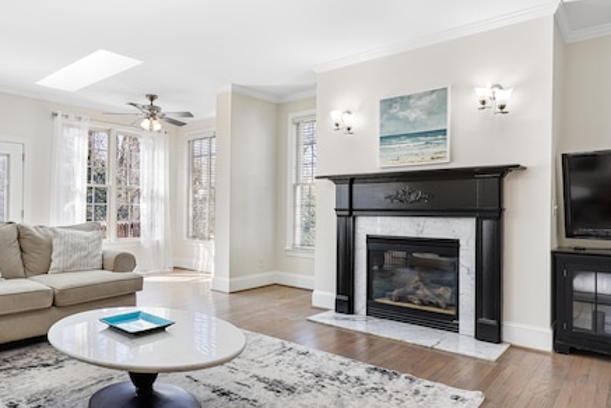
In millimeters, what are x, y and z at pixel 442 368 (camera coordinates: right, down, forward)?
(966, 1174, 3157)

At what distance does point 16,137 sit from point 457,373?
19.2 feet

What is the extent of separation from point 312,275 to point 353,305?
145 cm

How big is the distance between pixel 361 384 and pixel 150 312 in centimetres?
144

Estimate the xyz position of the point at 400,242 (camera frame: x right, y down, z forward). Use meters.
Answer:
(0.90, 0.37, 4.24)

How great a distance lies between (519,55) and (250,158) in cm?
337

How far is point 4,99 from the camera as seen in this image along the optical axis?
17.6ft

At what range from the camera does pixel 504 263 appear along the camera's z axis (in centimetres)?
376

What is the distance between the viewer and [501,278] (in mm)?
3730

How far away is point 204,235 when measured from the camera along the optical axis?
7.29 metres

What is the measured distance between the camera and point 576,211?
3.65m

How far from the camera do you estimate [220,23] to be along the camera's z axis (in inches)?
145

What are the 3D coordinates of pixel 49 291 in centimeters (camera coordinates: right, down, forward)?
(-209, 71, 334)

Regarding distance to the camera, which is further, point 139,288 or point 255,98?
point 255,98

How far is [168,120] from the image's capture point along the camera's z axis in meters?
5.62

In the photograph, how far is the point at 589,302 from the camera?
11.4ft

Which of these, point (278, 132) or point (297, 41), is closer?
point (297, 41)

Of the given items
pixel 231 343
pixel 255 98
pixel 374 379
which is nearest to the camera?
pixel 231 343

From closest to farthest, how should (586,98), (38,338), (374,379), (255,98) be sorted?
(374,379) → (38,338) → (586,98) → (255,98)

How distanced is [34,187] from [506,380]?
5.90 metres

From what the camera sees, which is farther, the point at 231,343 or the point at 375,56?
the point at 375,56

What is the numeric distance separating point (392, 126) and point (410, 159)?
392 mm

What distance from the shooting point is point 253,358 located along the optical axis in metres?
3.15
